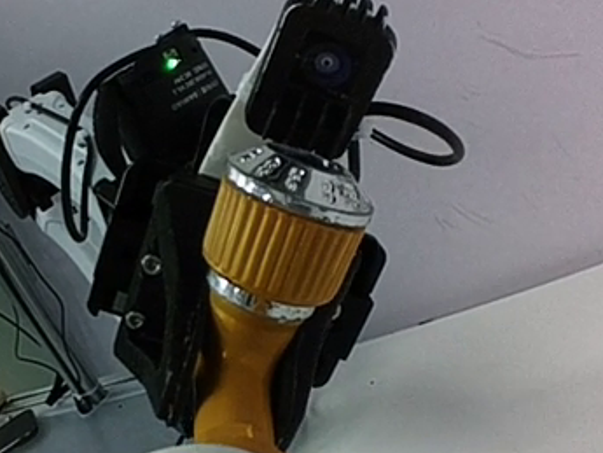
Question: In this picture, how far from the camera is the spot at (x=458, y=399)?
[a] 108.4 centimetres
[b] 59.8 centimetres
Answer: [b] 59.8 centimetres

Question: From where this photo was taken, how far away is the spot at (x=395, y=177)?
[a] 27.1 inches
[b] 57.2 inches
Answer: [a] 27.1 inches

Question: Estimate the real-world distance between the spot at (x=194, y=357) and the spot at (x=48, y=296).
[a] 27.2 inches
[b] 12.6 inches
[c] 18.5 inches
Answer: [a] 27.2 inches

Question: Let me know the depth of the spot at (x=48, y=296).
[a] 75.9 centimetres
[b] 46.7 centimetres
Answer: [a] 75.9 centimetres

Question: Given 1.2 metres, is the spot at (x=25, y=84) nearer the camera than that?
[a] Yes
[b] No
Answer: [a] Yes

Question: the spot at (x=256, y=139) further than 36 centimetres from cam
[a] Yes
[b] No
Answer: [b] No

